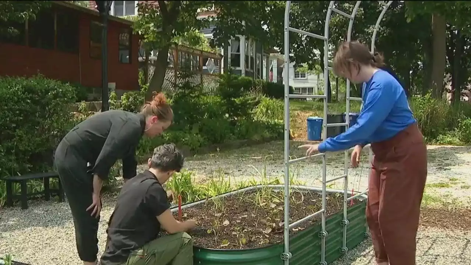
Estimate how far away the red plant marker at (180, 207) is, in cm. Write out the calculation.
Edges: (179, 194), (180, 220)
Physical span parallel to the image plane ≈ 19.6 cm
Span in pixels = √((180 − 179)² + (220 − 194)²) = 26 px
Focal length ≈ 440 px
Depth = focal length × physical span ÷ span in pixels = 440 × 19.6 ÷ 26 = 331.7 cm
